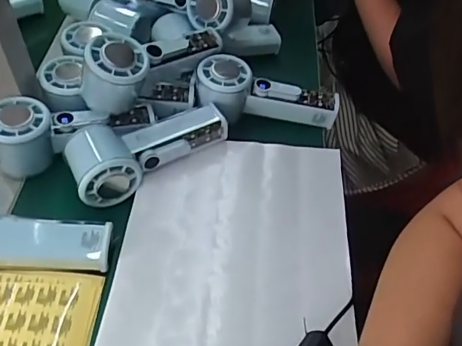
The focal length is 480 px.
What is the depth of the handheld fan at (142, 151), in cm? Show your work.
Edges: (73, 175), (226, 120)
Real span ≈ 15.6 cm
Apparent span = √((226 − 73)² + (175 − 120)²) = 163 px
Distance from the camera = focal length × real span / apparent span = 480 × 15.6 / 163 = 45.9 cm
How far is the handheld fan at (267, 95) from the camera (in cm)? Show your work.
Edges: (195, 74), (332, 125)
Real span ≈ 16.0 cm
Apparent span = √((332 − 195)² + (125 − 74)²) = 146 px
Distance from the camera = focal length × real span / apparent span = 480 × 16.0 / 146 = 52.6 cm
